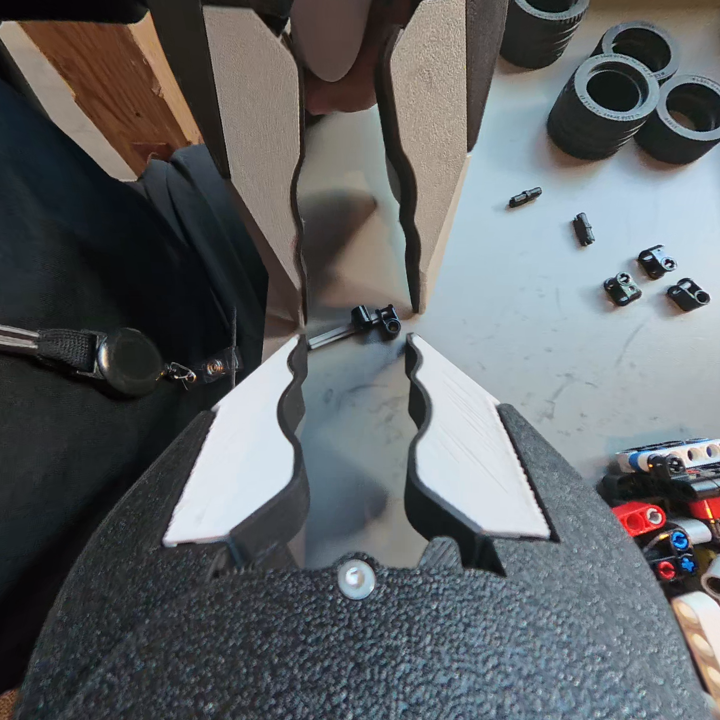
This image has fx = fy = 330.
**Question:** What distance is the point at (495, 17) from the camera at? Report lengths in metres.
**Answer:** Roughly 0.100 metres.

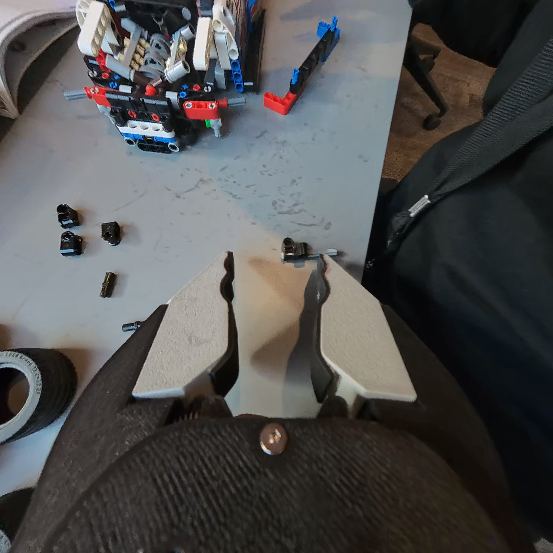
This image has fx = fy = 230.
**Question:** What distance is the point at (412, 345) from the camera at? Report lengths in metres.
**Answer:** Roughly 0.075 metres.

